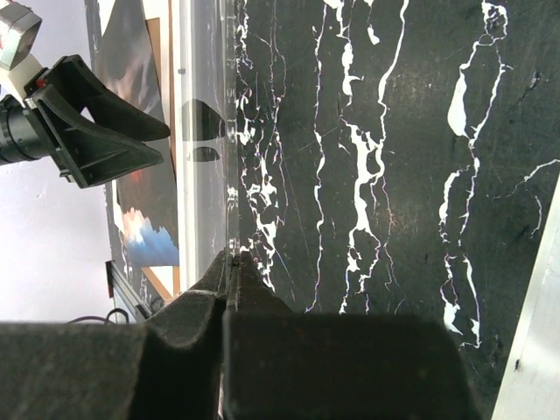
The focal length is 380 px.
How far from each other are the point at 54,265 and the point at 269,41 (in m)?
0.74

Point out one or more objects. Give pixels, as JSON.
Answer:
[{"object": "pane", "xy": [209, 131]}]

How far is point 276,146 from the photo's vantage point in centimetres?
28.7

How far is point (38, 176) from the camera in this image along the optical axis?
0.73 metres

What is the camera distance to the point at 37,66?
13.22 inches

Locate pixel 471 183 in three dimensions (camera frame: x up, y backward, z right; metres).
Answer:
(0.012, -0.177, 0.086)

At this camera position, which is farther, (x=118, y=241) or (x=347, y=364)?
(x=118, y=241)

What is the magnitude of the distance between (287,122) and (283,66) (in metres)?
0.04

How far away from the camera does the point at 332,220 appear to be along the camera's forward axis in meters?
0.25

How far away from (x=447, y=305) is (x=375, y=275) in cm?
4.4

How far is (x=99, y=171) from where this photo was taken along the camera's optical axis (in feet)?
1.19

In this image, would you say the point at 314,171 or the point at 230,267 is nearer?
the point at 230,267

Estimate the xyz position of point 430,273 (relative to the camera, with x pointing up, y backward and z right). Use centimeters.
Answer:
(-3.3, -20.0, 7.7)

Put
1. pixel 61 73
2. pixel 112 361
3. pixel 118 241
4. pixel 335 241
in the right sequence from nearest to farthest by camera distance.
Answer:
1. pixel 112 361
2. pixel 335 241
3. pixel 61 73
4. pixel 118 241

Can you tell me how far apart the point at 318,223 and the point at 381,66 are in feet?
0.35

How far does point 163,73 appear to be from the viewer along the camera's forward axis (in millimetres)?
433

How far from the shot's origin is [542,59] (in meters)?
0.15

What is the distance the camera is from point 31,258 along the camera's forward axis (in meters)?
0.76
